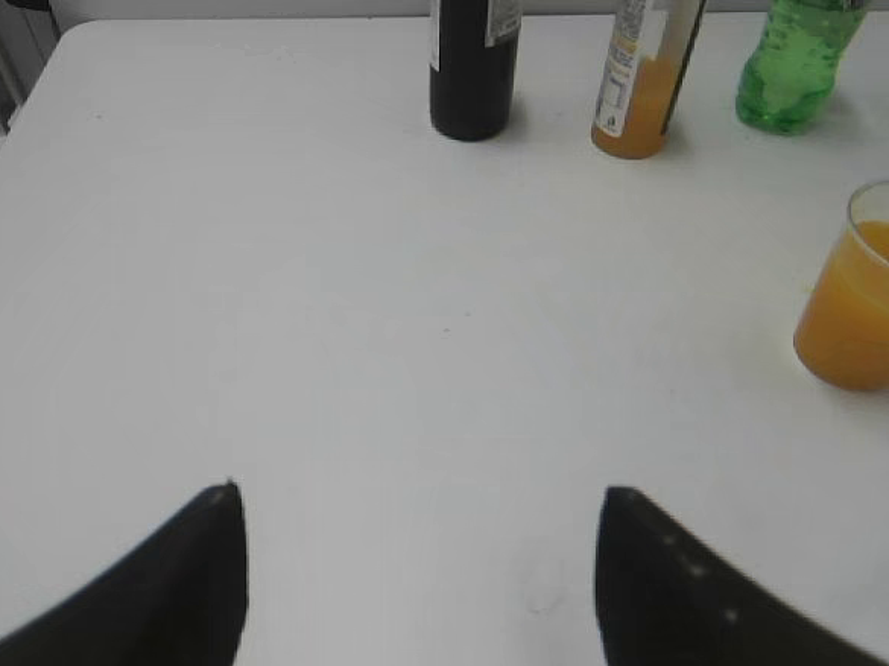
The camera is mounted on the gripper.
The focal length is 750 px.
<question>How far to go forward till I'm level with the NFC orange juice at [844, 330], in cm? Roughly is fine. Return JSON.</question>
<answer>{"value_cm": 25}</answer>
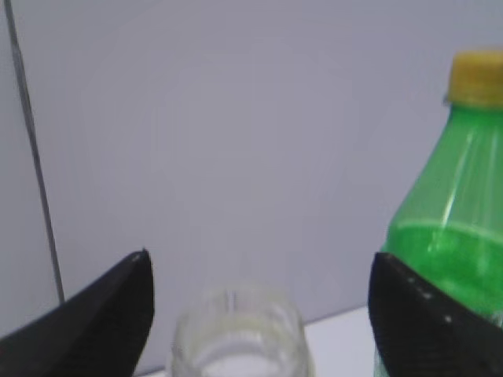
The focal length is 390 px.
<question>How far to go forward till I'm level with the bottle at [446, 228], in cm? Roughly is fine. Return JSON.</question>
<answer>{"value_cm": 4}</answer>
